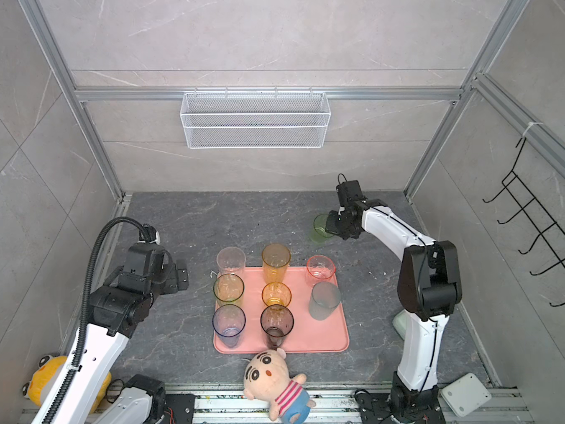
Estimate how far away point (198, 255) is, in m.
1.049
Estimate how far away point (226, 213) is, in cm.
117.3
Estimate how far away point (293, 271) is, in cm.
100.2
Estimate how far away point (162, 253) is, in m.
0.555
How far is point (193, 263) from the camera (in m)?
1.027
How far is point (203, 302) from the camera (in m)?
0.936
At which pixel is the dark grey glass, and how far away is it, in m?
(276, 326), 0.870 m
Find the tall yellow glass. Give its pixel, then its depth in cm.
(275, 265), 85.4 cm
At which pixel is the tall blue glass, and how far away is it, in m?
(230, 326), 0.855 m
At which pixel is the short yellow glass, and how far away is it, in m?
(274, 292), 0.910 m
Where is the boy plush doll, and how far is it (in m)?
(267, 371), 0.725 m
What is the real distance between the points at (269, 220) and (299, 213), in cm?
12.4
